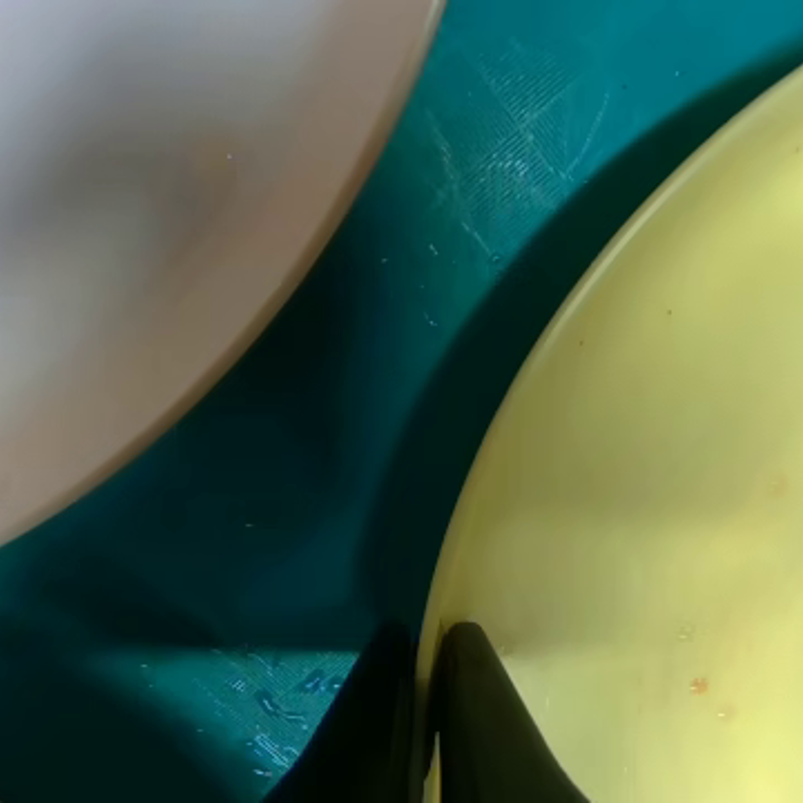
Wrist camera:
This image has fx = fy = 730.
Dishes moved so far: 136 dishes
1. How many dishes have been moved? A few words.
136 dishes
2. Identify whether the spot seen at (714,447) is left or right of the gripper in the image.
It's right for the spot seen at (714,447).
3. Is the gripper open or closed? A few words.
Nearly closed, on a rim
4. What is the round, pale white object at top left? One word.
plate
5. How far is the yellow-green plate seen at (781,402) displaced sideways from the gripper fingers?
Maybe 2.0 in to the right.
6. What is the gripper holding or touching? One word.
plate
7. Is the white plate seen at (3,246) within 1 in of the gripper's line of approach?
nope
